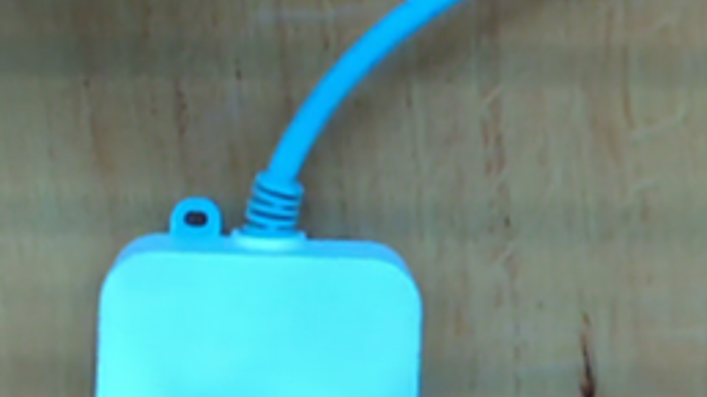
The point at x=637, y=324 lies at roughly 31.8cm from the camera.
The range from the camera to the point at x=50, y=253 is 30.5cm.
In camera coordinates, the point at x=163, y=171 has a depth of 30.5cm.
In camera coordinates, the point at x=316, y=12 has a depth of 30.3cm.
Seen from the camera, the point at x=291, y=384 lies at a depth of 28.2cm.
Relative to the camera, the point at x=330, y=261 sits at a depth of 28.0cm.
The camera sees the point at x=204, y=64 at a depth of 30.2cm.
